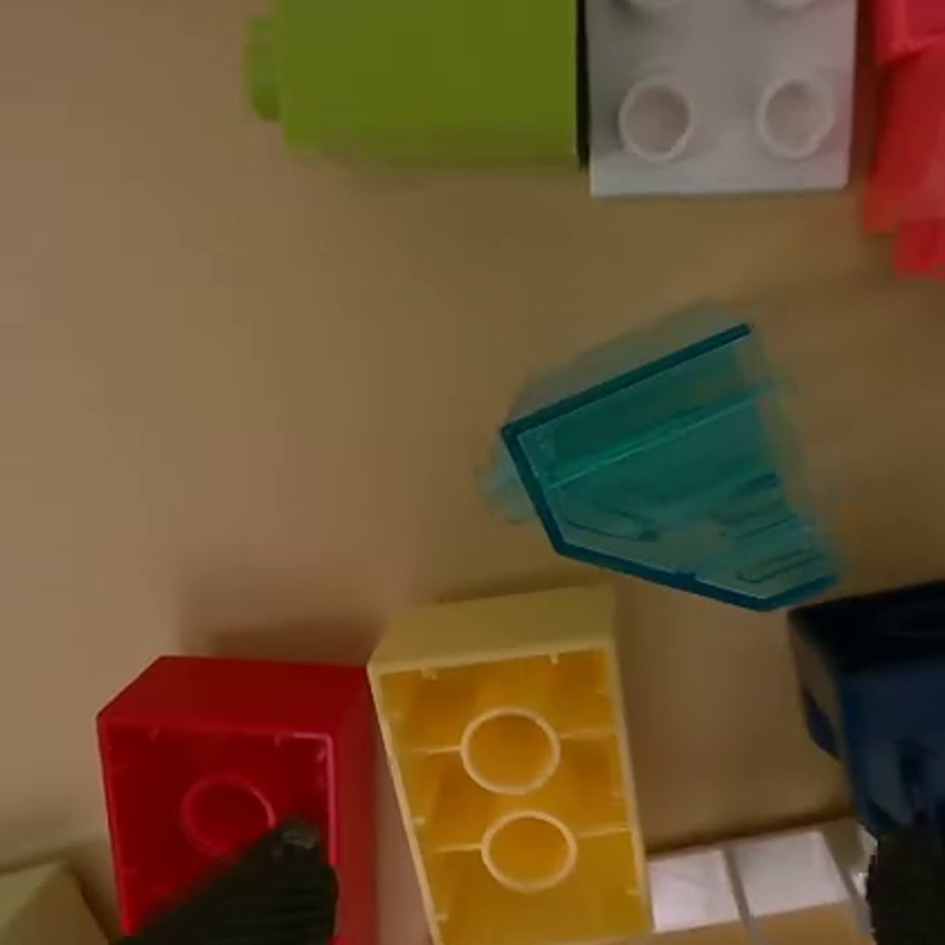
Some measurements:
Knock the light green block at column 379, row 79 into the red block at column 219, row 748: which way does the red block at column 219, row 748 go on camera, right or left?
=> Left.
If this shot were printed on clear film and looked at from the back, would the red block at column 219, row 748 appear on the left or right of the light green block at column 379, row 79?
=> Right.
